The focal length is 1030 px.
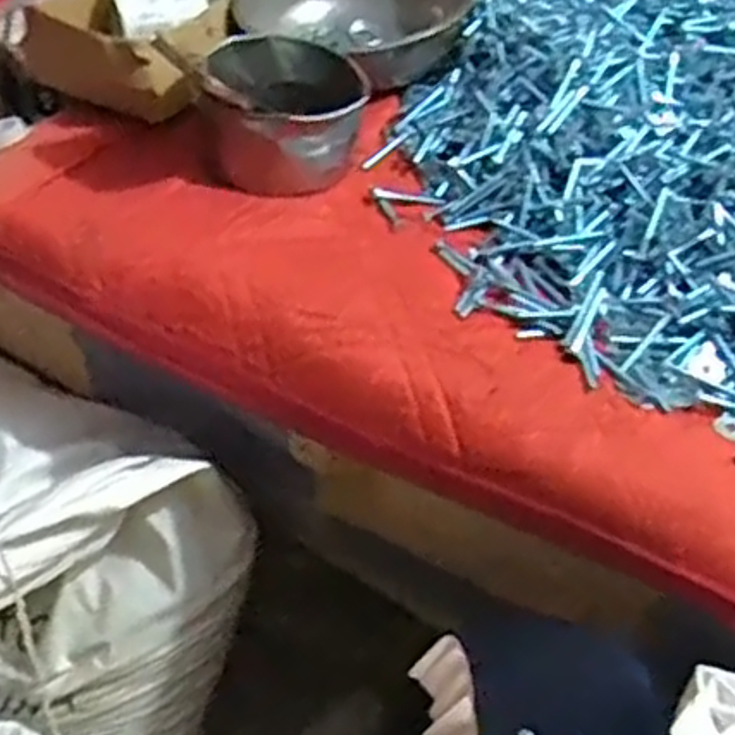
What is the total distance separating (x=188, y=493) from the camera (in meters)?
0.767

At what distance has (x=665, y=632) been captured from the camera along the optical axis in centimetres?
63.2

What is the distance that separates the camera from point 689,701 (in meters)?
0.584

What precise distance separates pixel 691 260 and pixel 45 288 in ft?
1.543

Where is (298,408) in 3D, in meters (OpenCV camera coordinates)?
(-0.046, 0.028, 0.702)

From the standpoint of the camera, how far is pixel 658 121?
813 millimetres

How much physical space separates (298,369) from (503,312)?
149 mm

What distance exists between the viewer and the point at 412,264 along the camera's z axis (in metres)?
0.768

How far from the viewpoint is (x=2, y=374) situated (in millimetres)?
896

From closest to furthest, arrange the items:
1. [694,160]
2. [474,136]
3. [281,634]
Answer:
[694,160]
[474,136]
[281,634]

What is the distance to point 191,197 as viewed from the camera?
2.720ft

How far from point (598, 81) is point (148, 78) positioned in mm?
363

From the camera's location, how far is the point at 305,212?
2.707 ft

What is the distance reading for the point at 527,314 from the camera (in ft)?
2.345

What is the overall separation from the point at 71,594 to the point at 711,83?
2.135 feet

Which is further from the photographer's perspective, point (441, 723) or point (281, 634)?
point (281, 634)

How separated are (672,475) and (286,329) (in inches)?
10.73

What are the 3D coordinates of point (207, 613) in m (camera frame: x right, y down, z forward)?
(-0.124, 0.192, 0.816)

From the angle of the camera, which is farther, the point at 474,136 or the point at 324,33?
the point at 324,33

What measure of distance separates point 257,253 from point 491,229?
0.182m

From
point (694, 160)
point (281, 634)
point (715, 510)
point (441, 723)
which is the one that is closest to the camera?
point (441, 723)

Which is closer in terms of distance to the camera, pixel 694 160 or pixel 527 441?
pixel 527 441

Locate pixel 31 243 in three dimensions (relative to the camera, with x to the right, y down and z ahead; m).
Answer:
(-0.247, -0.092, 0.775)
